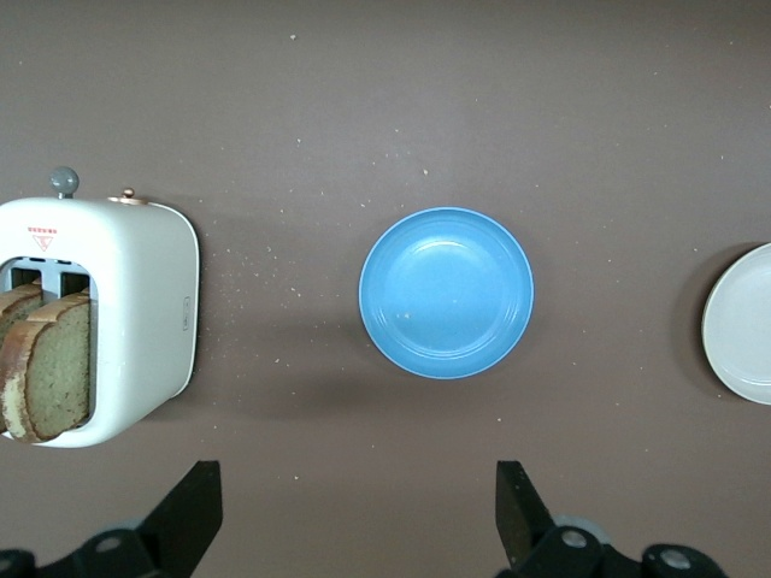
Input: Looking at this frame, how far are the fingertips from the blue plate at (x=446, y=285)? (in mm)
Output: 397 millimetres
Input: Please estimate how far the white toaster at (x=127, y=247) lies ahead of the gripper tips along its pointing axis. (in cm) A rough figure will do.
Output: 25 centimetres
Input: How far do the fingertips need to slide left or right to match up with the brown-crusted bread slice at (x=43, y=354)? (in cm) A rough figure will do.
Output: left: 25 centimetres
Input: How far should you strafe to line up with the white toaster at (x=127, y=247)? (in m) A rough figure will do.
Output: left: 0.22 metres
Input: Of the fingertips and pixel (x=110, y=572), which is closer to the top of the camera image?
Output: the fingertips
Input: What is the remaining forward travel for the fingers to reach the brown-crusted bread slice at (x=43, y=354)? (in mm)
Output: 182 millimetres
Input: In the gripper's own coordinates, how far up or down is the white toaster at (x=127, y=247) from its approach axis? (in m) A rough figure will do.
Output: up: 0.08 metres
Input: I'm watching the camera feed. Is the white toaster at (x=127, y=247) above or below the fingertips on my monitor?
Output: above
